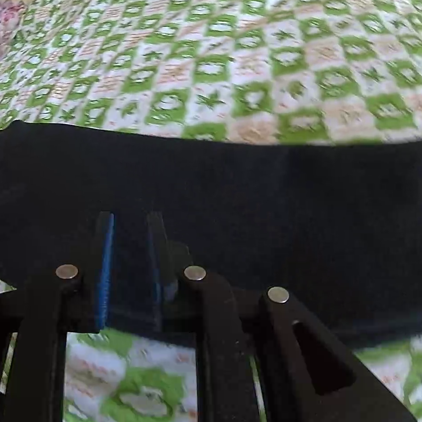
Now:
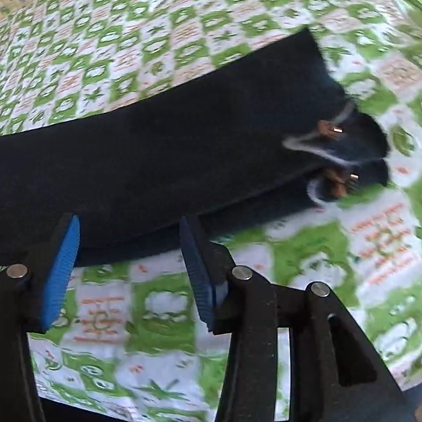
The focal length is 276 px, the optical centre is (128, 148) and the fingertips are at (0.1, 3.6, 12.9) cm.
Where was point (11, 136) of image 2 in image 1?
[91, 132]
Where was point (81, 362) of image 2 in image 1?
out of view
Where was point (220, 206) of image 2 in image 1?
[404, 321]
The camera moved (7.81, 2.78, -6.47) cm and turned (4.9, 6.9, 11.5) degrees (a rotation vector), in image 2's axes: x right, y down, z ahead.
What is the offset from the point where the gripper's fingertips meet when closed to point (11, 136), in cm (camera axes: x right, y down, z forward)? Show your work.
Same point in image 1: (91, 132)
Lens distortion: too large to triangulate
Estimated depth: about 31.8 cm
Right of the camera: about -14.4 cm
Down from the camera: about -1.4 cm
Offset = (right, down, depth) - fingertips = (-14.4, -1.4, 31.8) - (0.1, 3.6, 12.9) = (-14.5, -5.0, 18.9) cm
Would closing now pinch that exact spot? no
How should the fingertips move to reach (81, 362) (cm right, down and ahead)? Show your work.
Same point in image 1: out of view, so can't triangulate
Estimated depth: about 11.9 cm
Right of the camera: about -2.7 cm
Down from the camera: about 12.1 cm
Offset = (right, down, depth) - fingertips = (-2.7, 12.1, 11.9) - (0.1, 3.6, 12.9) = (-2.8, 8.5, -1.0) cm
Would closing now pinch that exact spot? no
